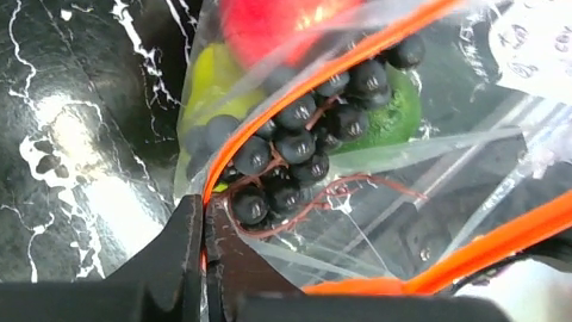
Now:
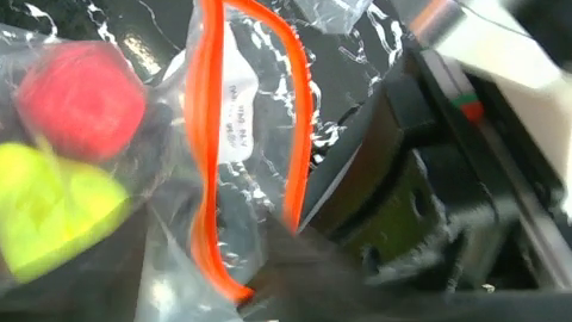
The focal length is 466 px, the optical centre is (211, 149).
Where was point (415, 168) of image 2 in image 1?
moved
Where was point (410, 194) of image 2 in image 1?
moved
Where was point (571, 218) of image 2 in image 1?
out of view
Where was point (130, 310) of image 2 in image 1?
on the gripper
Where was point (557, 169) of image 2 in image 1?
out of view
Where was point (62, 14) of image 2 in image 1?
out of view
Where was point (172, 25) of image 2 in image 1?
out of view
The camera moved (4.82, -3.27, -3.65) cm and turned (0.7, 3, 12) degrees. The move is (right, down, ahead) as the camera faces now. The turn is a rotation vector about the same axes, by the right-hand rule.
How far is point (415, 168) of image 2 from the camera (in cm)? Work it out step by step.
Match in image 1: it moved, so can't triangulate
Depth ≈ 12.1 cm
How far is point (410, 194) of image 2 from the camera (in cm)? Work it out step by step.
Match in image 1: it moved, so can't triangulate
Depth ≈ 12.5 cm
